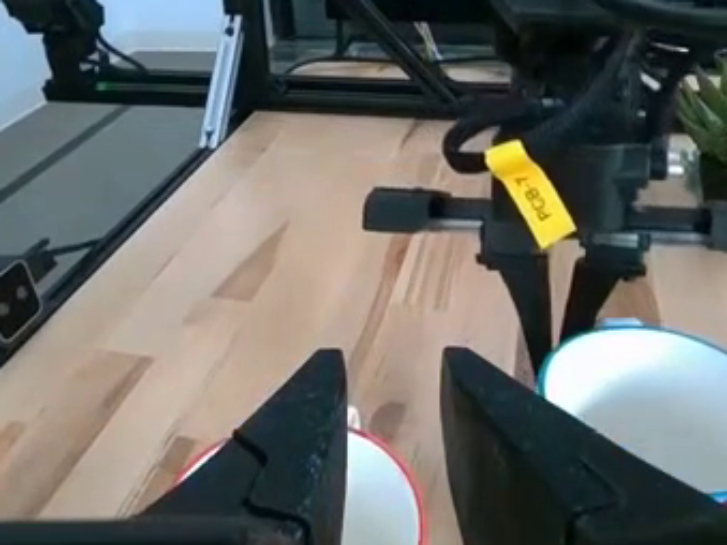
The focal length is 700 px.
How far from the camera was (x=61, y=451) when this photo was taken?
0.372 metres

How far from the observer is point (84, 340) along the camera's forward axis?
0.453 metres

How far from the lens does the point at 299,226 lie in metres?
0.573

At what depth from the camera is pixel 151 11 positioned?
9.915ft

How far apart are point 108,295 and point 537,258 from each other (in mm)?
321

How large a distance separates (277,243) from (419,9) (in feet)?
2.067

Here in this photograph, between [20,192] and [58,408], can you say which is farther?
[20,192]

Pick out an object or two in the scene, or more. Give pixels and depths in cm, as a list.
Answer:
- red-rimmed mug [372, 513]: 22.2 cm

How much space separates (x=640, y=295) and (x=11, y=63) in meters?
3.007

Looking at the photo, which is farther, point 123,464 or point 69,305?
point 69,305

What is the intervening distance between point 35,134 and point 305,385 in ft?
10.252

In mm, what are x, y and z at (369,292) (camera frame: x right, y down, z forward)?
(4, 14, 491)

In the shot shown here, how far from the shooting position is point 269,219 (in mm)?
581

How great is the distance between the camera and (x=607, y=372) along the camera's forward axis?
256 millimetres

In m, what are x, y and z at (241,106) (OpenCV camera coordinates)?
(-0.140, -0.189, 0.784)

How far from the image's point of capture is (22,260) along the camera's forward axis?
44.4 centimetres

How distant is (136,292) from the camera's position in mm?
498

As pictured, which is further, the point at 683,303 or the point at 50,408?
the point at 683,303
